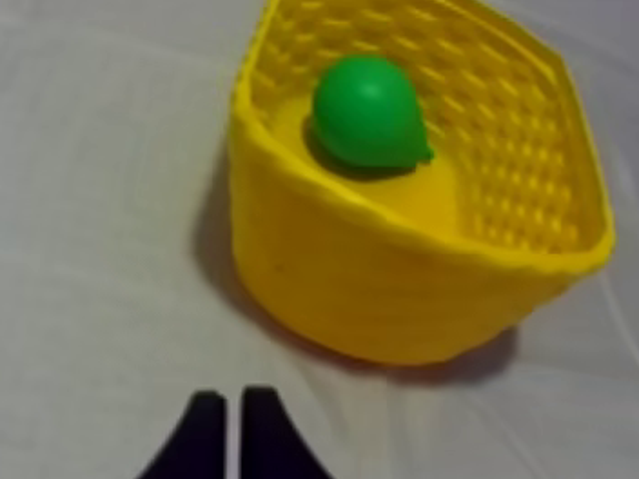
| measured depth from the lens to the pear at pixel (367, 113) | 38 cm |
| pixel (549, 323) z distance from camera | 41 cm |
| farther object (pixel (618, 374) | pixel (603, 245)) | pixel (618, 374) |
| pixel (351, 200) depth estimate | 25 cm |
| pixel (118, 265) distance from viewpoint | 32 cm |
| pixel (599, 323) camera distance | 43 cm |
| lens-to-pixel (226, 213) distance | 37 cm |
